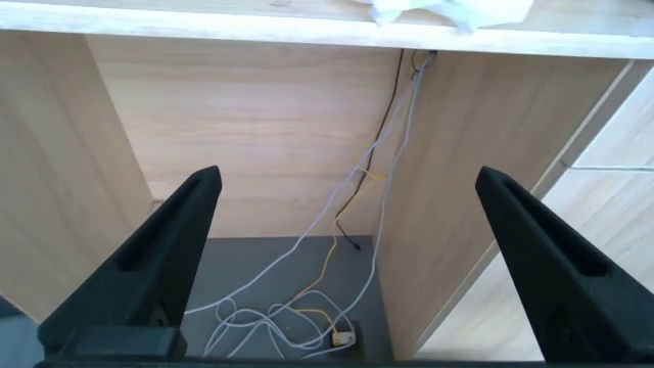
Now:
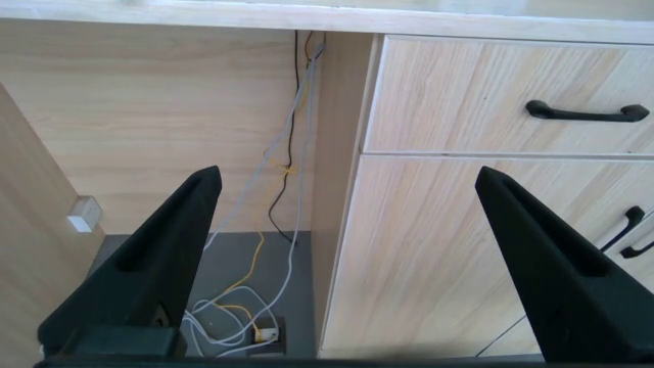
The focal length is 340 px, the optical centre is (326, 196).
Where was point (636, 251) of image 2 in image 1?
out of view
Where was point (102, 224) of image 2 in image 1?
hidden
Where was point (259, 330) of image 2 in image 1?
[337, 334]
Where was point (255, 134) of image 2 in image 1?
[343, 140]
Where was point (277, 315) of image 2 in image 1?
[351, 319]
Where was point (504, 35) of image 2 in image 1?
out of view
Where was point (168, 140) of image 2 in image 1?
[256, 146]
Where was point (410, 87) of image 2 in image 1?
[652, 108]
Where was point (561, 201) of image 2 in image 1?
out of view
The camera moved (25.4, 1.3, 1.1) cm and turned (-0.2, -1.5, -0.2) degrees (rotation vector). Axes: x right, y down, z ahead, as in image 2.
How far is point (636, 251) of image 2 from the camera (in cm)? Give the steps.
Same point in image 1: out of view, so can't triangulate
Estimated depth ≈ 58.9 cm
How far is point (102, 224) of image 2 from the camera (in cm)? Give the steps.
Same point in image 1: hidden, so can't triangulate
Estimated depth ≈ 110.8 cm
